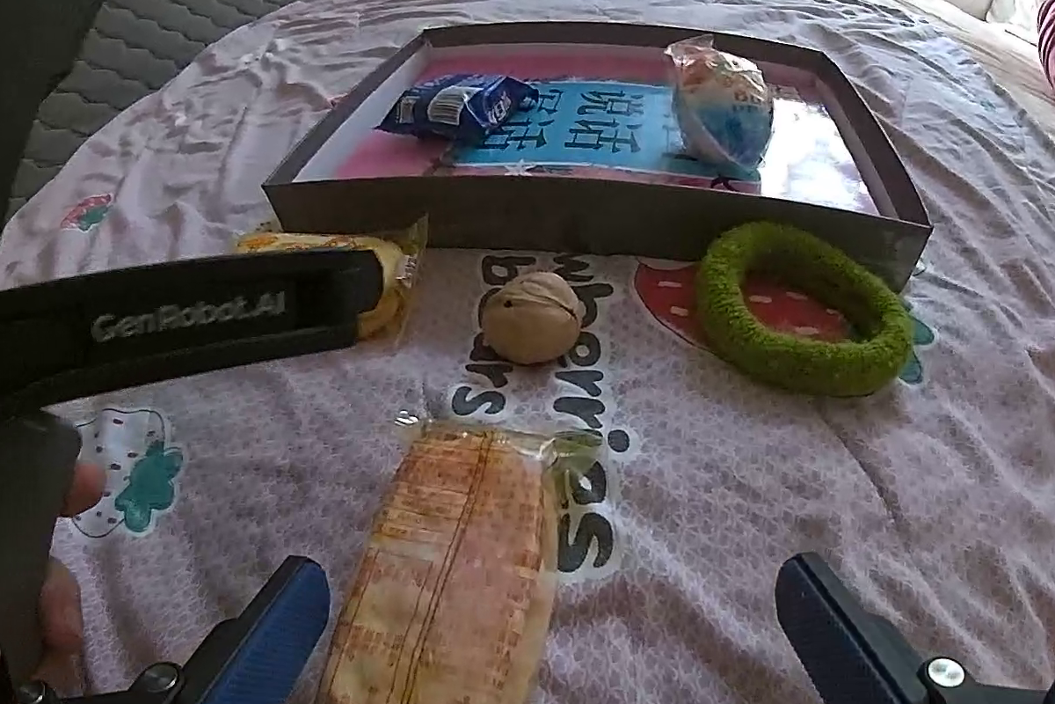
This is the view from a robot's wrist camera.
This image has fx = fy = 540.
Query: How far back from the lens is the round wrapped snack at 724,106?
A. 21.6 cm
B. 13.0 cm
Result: A
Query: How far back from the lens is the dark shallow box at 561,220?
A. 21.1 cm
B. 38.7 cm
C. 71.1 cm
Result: A
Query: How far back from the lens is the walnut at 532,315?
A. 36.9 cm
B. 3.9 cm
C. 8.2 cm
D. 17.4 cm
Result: D
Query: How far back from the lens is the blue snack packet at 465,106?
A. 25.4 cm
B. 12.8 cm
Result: A
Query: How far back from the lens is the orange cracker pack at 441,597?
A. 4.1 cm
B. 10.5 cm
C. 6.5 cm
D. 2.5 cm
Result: B
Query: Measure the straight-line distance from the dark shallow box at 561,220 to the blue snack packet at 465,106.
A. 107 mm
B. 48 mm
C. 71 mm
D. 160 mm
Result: A
